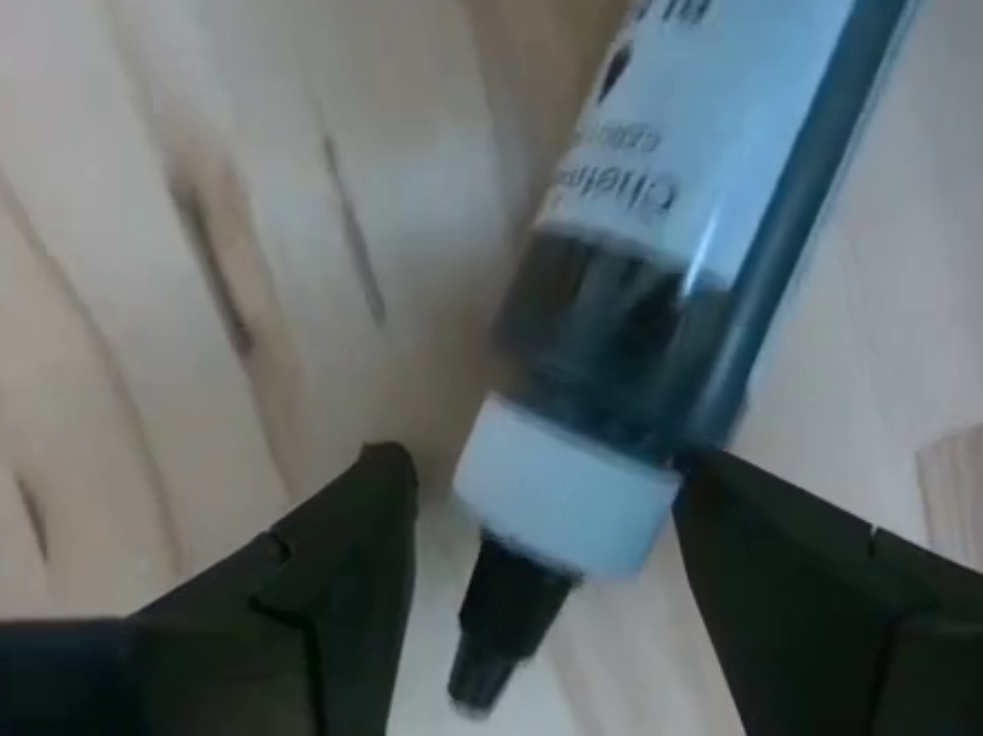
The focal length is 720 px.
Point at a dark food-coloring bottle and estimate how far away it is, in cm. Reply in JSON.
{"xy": [748, 56], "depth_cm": 8.2}
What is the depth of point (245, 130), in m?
0.11
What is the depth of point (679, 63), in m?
0.09
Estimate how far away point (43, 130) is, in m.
0.10
